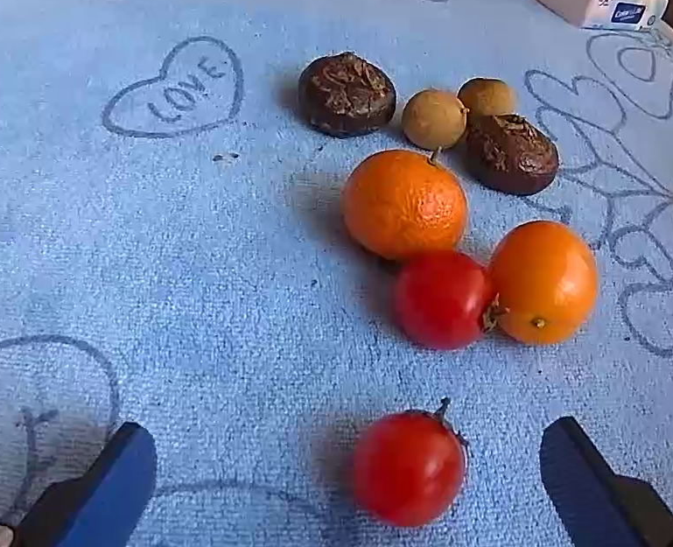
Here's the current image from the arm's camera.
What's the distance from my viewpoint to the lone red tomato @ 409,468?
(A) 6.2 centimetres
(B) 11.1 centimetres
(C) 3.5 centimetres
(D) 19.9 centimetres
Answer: B
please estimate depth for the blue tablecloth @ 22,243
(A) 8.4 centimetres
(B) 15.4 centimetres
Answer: B
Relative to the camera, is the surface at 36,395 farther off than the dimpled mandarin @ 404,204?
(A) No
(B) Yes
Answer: A
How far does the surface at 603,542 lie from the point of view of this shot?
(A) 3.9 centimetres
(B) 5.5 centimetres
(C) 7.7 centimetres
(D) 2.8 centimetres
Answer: C
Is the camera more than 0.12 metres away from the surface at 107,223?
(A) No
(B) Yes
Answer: B
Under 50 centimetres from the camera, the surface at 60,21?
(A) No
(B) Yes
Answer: B
